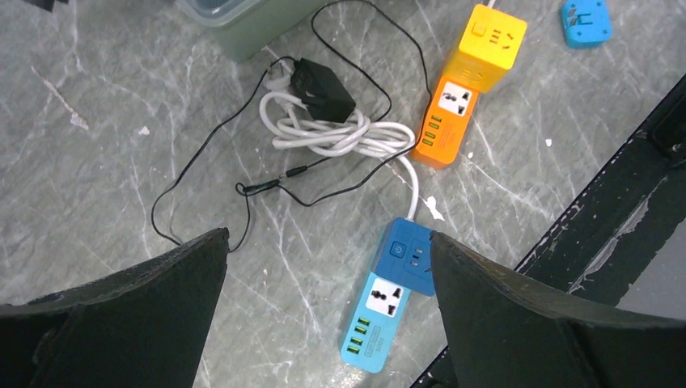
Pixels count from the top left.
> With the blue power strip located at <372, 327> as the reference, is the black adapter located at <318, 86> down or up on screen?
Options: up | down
up
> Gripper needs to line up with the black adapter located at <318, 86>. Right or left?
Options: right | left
left
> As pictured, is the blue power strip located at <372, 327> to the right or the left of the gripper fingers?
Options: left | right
right
